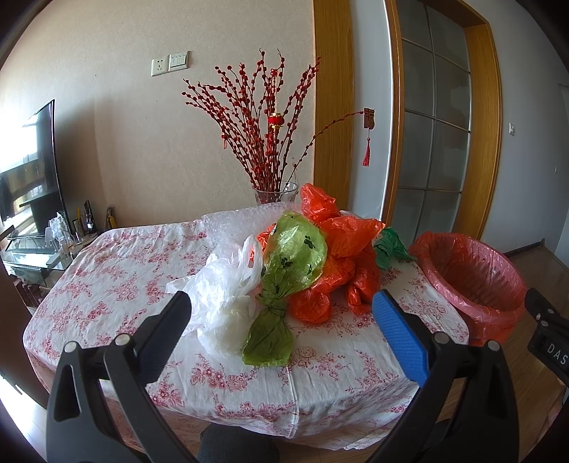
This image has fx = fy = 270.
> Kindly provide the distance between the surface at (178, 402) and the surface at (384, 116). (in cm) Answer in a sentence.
The estimated distance from the surface at (384, 116) to the surface at (178, 402) is 131.8cm.
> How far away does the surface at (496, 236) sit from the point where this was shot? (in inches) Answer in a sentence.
The surface at (496, 236) is at a depth of 75.9in.
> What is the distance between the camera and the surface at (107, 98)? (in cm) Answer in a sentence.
The distance between the lens and the surface at (107, 98) is 109.5cm.
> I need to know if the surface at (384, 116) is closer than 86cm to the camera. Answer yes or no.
no
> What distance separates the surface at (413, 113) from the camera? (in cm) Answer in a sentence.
From the lens, the surface at (413, 113) is about 157.9cm away.
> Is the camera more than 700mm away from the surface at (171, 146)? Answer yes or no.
yes
